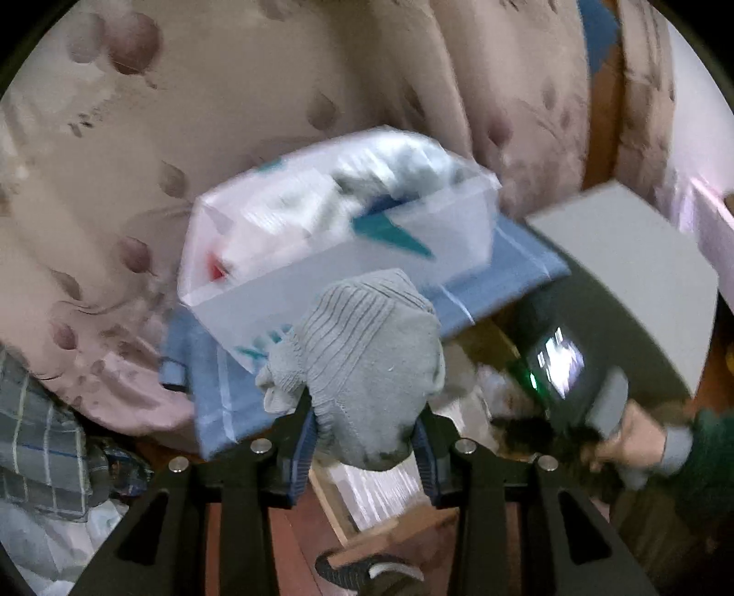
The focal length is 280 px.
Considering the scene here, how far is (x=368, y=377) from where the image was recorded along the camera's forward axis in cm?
9.7

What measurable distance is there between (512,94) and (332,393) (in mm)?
587

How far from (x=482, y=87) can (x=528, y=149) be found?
0.181 metres

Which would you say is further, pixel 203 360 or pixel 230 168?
pixel 230 168

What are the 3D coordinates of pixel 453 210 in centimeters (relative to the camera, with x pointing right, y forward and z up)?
(7.4, 21.1, 8.6)

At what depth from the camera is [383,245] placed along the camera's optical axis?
21.0 centimetres

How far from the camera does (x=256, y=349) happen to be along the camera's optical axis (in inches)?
9.40

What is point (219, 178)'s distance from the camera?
1.383 feet

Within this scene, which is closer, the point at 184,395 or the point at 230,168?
the point at 230,168

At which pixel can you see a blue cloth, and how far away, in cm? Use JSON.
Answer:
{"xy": [496, 284], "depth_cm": 26.2}

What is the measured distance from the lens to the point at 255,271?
7.18 inches

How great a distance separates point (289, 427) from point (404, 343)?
0.049 meters

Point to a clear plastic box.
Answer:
(321, 244)

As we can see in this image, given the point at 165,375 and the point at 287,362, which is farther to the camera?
the point at 165,375

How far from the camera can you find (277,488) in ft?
0.205

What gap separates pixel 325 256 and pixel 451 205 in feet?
0.355

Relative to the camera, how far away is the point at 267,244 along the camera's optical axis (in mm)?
215

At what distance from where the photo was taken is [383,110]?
44.6cm

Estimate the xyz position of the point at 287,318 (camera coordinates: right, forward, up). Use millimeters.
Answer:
(-62, 227, -3)
